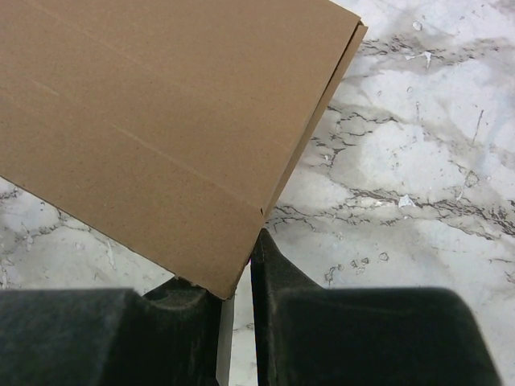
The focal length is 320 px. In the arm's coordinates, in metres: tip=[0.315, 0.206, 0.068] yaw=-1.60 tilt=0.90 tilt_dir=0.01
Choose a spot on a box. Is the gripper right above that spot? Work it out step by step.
Box: at (159, 118)
Spot straight below the gripper: (251, 224)
Gap right in the picture ≈ -0.026 m
Gap up in the picture ≈ 0.044 m
Picture right, in the arm's axes = (cos(yaw), sin(yaw)) = (cos(-1.60), sin(-1.60)) = (-0.029, -1.000)
Picture up, in the arm's axes = (-sin(yaw), cos(yaw)) = (1.000, -0.029)
Move = gap right * picture right + gap up * picture up = -0.026 * (-0.029, -1.000) + 0.044 * (1.000, -0.029) = (0.045, 0.025) m
New position = tip + move = (0.315, 0.206) + (0.045, 0.025) = (0.360, 0.231) m
Length of the move = sqrt(0.045^2 + 0.025^2) = 0.051 m
Lined up (within 0.02 m)? 0.051 >= 0.02, so no
